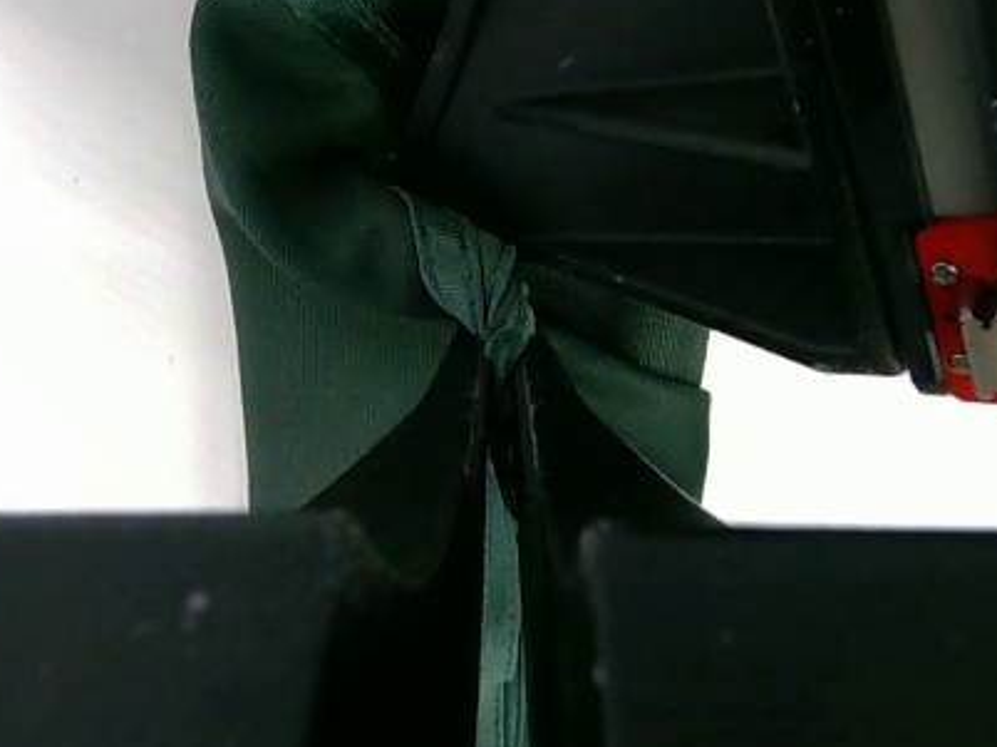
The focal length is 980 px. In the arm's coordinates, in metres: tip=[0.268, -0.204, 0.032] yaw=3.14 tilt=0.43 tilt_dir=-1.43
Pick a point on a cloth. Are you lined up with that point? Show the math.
Cloth: pixel (355, 276)
Going straight down, the gripper lands at: (507, 282)
Error right in the image ≈ -0.020 m
Error up in the image ≈ 0.015 m
Image right, in the arm's axes = (cos(yaw), sin(yaw)) = (cos(3.14), sin(3.14)) = (-1.000, 0.002)
Image up, in the arm's axes = (-sin(yaw), cos(yaw)) = (-0.002, -1.000)
Move = error right × image right + error up × image up = -0.020 × (-1.000, 0.002) + 0.015 × (-0.002, -1.000) = (0.020, -0.015) m
New position = tip + move = (0.268, -0.204) + (0.020, -0.015) = (0.288, -0.219) m
Distance to move = √(0.020² + (-0.015)²) = 0.025 m
Lined up (within 0.02 m)? 0.025 ≥ 0.02, so no
